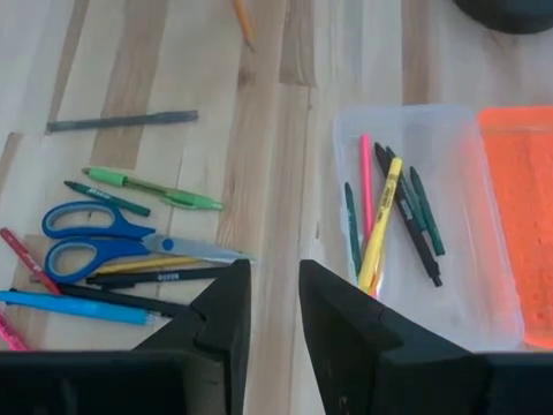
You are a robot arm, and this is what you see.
The horizontal direction the light blue pen near (x=62, y=304) must move in the image to reach the black pen near (x=383, y=157) is right.
Since the scissors won't move, the black pen near (x=383, y=157) must go to the left in the image to meet it.
Considering only the image's vertical axis, the way the scissors lies from the light blue pen near (x=62, y=304) is up.
